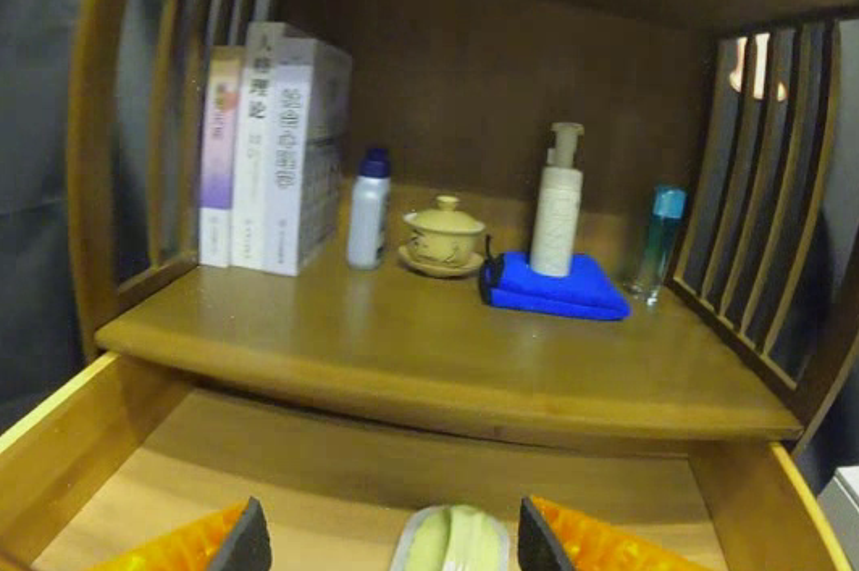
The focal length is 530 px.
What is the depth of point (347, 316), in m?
0.42
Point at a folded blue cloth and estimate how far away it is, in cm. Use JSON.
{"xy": [556, 289], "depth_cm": 47.6}
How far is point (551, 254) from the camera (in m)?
0.53
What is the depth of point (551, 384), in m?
0.34
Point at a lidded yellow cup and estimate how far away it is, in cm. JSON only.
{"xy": [446, 234], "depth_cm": 50.2}
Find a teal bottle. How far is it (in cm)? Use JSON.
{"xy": [657, 244], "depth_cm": 50.9}
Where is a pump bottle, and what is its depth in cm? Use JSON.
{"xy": [557, 200], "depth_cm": 51.7}
